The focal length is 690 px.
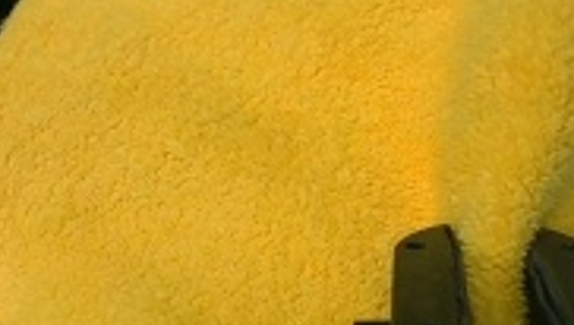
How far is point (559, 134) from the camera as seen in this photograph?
0.299 feet

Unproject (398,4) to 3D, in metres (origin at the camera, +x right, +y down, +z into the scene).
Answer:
(0.023, -0.031, 0.140)

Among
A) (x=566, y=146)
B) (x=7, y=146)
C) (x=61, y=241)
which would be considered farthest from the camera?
(x=7, y=146)

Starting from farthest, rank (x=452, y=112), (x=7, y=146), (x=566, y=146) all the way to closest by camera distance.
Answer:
(x=7, y=146), (x=452, y=112), (x=566, y=146)

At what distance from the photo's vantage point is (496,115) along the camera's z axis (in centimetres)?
9.6

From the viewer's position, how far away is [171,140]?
0.15 meters

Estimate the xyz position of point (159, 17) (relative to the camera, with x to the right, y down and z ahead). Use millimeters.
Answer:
(-29, -34, 176)

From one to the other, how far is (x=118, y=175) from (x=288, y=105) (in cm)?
4.1

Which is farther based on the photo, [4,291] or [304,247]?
[4,291]

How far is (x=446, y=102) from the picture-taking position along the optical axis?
0.380 ft

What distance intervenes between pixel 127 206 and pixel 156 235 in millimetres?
12

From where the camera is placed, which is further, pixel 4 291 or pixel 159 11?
pixel 159 11

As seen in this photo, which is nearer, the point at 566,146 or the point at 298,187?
the point at 566,146

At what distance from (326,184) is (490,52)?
3.7 centimetres

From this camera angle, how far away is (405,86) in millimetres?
126

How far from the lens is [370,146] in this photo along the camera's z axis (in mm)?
122

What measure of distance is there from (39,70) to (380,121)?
0.319 ft

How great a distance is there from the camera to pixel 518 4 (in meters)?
0.10

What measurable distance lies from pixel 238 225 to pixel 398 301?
0.05 metres

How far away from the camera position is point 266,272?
4.62 inches

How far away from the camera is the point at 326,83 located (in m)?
0.14

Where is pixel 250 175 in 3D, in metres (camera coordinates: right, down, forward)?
(-0.006, 0.003, 0.134)

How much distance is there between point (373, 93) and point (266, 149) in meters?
0.02
